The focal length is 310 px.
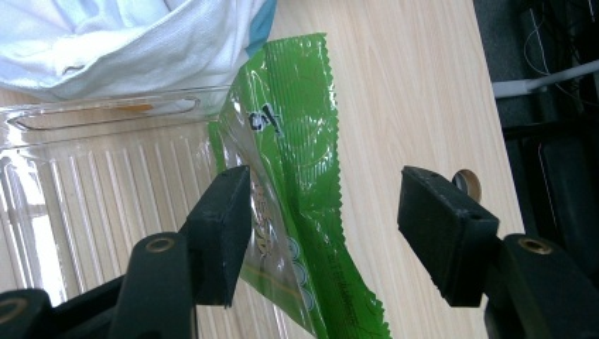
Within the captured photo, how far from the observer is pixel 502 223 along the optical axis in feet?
1.168

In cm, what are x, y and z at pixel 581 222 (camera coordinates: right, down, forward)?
(70.1, 12.9, 75.4)

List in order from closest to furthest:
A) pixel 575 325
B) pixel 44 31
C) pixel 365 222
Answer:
pixel 575 325
pixel 44 31
pixel 365 222

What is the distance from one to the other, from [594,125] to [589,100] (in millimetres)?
686

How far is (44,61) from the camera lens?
136 millimetres

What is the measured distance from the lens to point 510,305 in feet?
0.205

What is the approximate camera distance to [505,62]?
1324 mm

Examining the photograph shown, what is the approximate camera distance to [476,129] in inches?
13.81

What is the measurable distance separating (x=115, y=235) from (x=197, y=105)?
10.4 centimetres

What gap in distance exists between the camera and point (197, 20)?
5.35 inches

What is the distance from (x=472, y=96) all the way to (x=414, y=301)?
23.7cm

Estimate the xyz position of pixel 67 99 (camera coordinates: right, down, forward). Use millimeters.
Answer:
(-99, -30, 130)

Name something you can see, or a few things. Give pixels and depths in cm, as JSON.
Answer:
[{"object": "bag", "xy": [140, 43], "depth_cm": 12.5}, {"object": "bin", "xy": [106, 191], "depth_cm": 20.5}, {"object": "packet", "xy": [297, 163], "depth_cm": 10.5}]

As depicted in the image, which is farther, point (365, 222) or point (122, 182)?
point (365, 222)

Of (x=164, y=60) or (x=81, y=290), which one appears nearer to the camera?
(x=164, y=60)

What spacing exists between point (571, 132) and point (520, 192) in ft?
1.610

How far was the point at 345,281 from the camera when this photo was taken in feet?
0.328

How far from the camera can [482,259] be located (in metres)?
0.071
